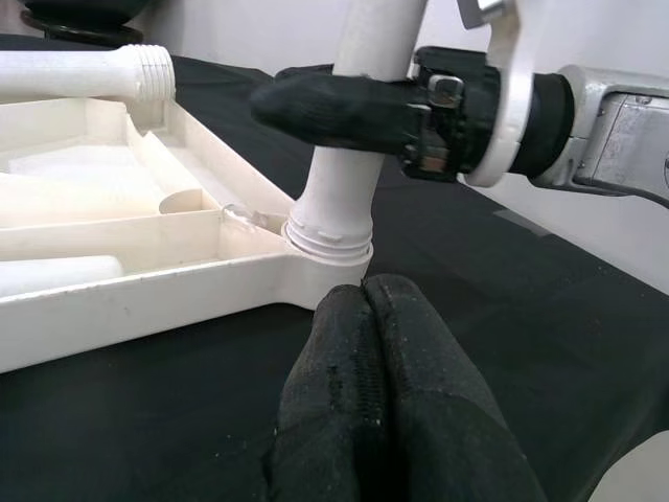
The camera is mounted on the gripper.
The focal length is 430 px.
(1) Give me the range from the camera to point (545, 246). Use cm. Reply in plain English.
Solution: About 42.7cm from the camera.
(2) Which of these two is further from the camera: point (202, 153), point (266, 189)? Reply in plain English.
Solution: Looks like point (202, 153).
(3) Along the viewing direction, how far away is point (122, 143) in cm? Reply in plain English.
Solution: It's about 35.2cm away.
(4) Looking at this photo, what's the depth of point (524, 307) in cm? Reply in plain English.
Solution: Depth: 31.5cm.
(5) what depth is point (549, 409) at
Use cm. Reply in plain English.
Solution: 23.0cm or so.
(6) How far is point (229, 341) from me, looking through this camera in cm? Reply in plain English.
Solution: 20.5cm or so.
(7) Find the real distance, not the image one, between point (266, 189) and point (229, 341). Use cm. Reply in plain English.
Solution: Just about 12.2cm.
